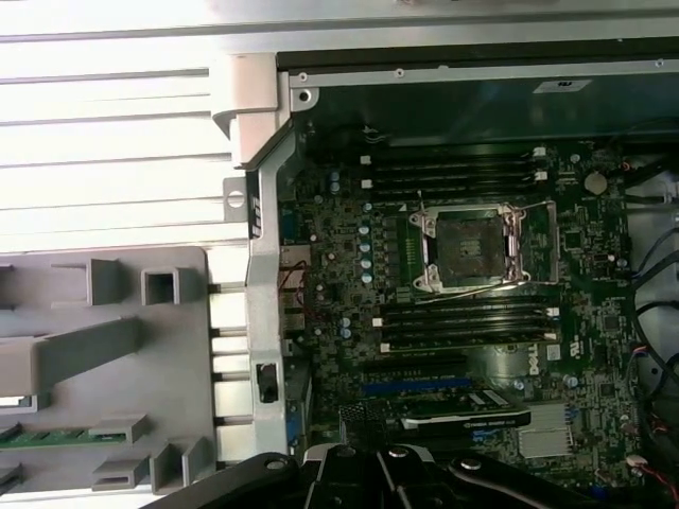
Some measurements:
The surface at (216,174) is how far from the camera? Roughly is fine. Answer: 38 centimetres
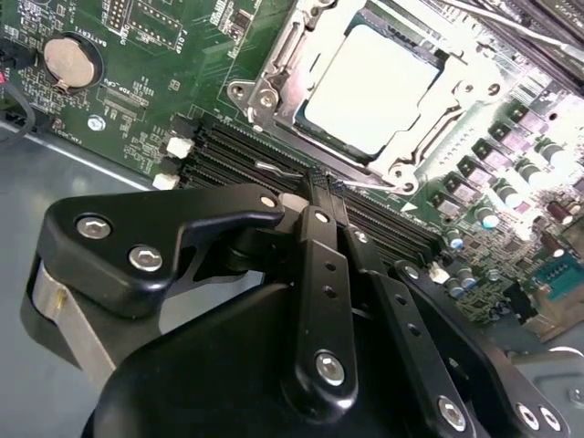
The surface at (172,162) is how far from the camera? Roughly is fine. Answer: 16 centimetres
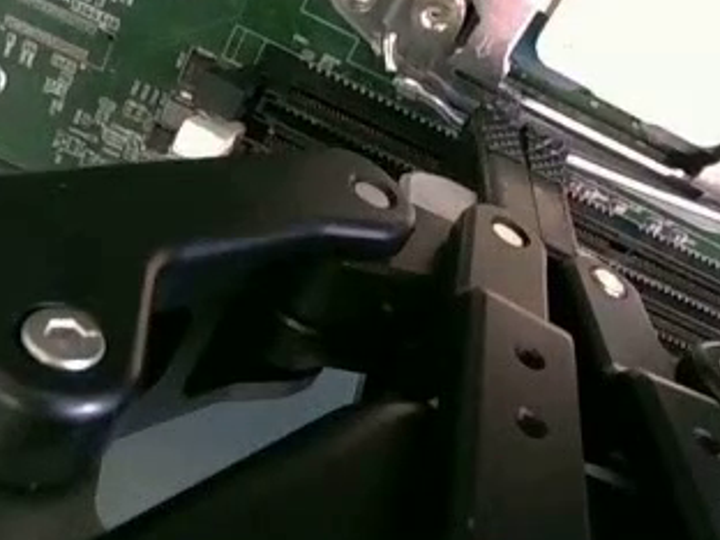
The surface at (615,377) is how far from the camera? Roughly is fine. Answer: 10 centimetres
